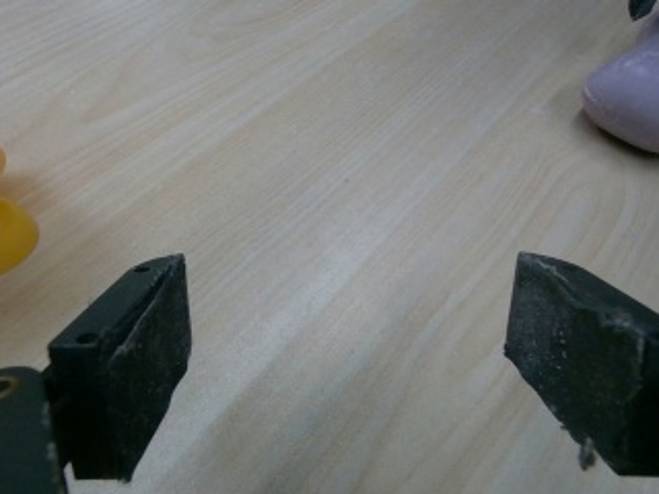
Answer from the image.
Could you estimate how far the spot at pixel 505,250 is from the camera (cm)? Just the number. 16.4
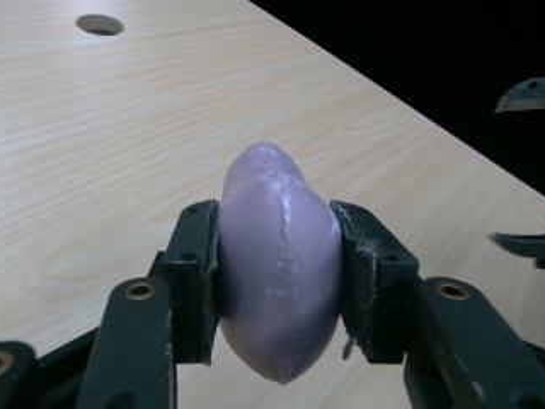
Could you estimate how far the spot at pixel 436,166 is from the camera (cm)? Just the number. 41.5
